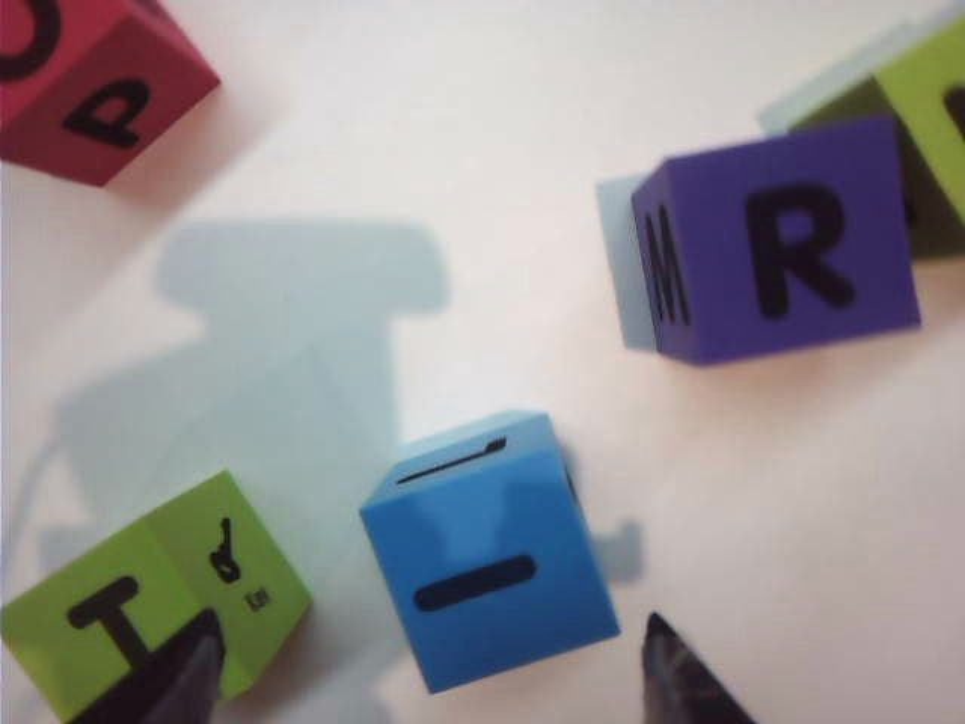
Q1. Of the blue block at column 474, row 524 and the lime green block at column 199, row 551, which is nearer to your fingertips? Reply in plain English.
A1. It's the blue block.

Q2. Do the fingers need to come up or go down in the wrist cam's view to aim at the red block at column 98, row 74? Reply in plain English.
A2. Nudge it up.

Q3. Along the gripper's pointing direction, how far is the fingertip plane from the red block at column 98, row 74? Reply in plain English.
A3. Close to 117 millimeters.

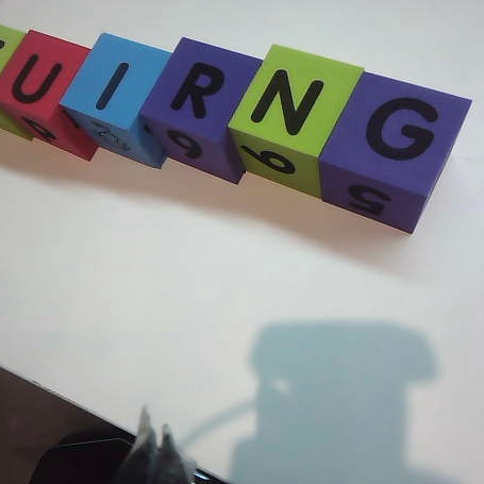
Q4. Do the fingers need to come up or go down in the wrist cam's view to aim at the blue block at column 104, row 98? Reply in plain English.
A4. Nudge it up.

Q5. Along the gripper's pointing direction, how far is the fingertip plane from the blue block at column 104, row 98? Reply in plain English.
A5. Close to 210 millimeters.

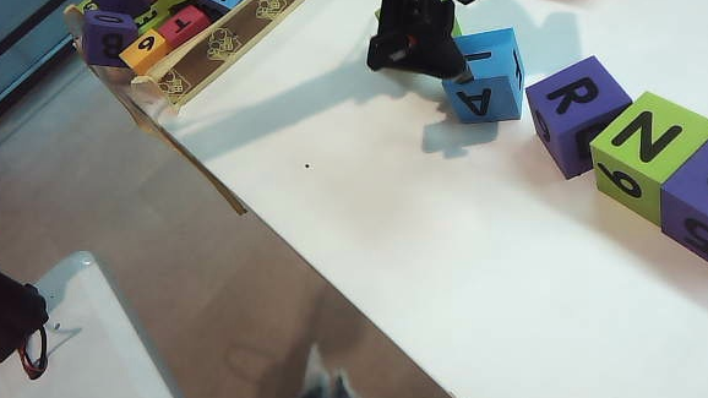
Q6. Along the gripper's pointing direction, how far is the fingertip plane from the blue block at column 489, row 98? Reply in plain English.
A6. Close to 324 millimeters.

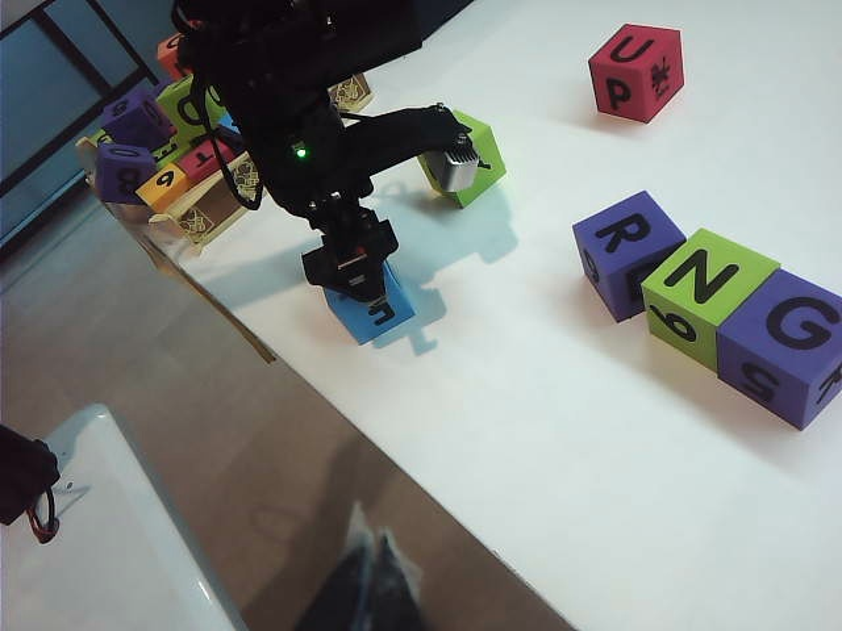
Q7. Along the gripper's pointing direction, how far is the fingertip plane from the end green block at column 708, row 276? Reply in plain English.
A7. Close to 229 millimeters.

